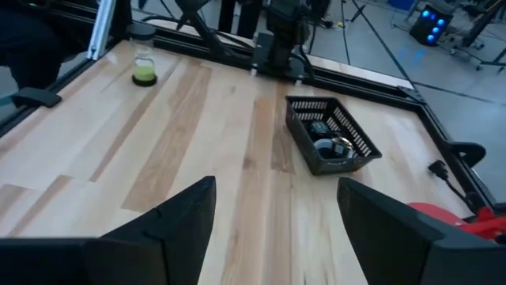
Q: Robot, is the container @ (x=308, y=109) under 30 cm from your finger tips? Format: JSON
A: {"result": false}
